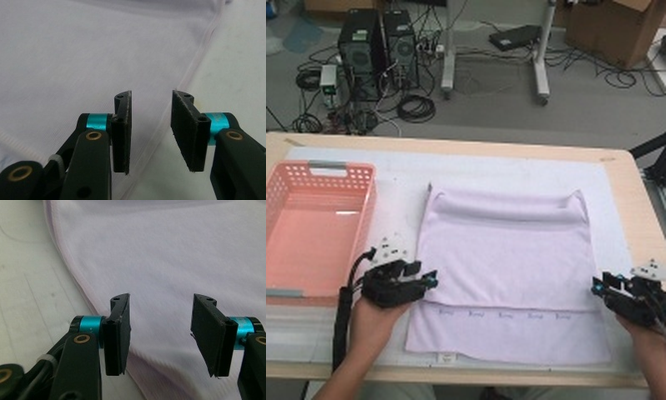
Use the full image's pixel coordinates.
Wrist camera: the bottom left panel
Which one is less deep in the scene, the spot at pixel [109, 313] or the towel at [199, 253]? the spot at pixel [109, 313]
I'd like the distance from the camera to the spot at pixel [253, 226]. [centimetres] 26.1 centimetres
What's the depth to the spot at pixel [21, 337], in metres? 0.113 metres
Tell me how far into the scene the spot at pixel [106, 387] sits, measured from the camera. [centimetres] 10.4 centimetres
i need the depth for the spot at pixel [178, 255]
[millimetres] 186 millimetres
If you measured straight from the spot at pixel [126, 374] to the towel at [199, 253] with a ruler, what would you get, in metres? 0.151 metres
